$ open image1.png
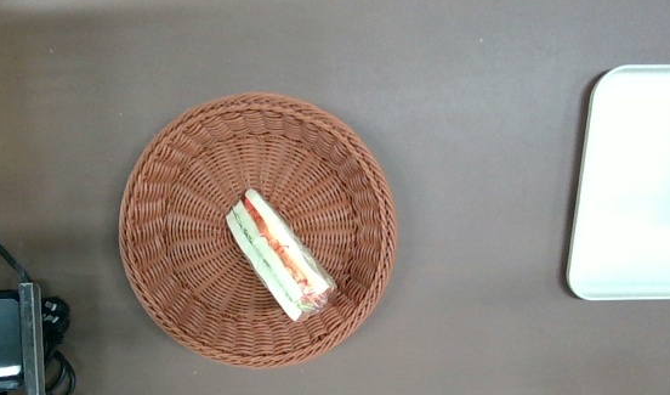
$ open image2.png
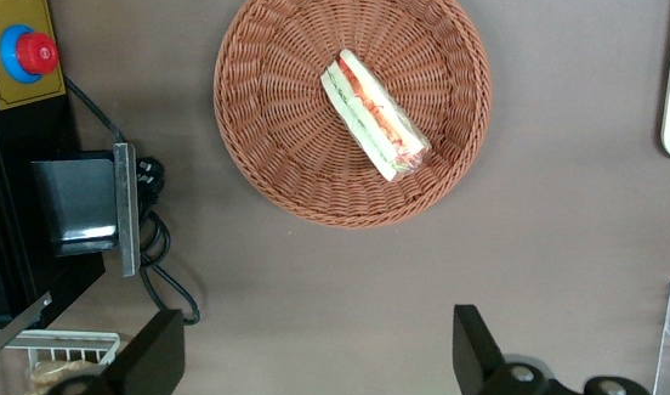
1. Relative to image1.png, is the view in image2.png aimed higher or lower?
lower
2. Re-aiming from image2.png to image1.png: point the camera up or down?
up
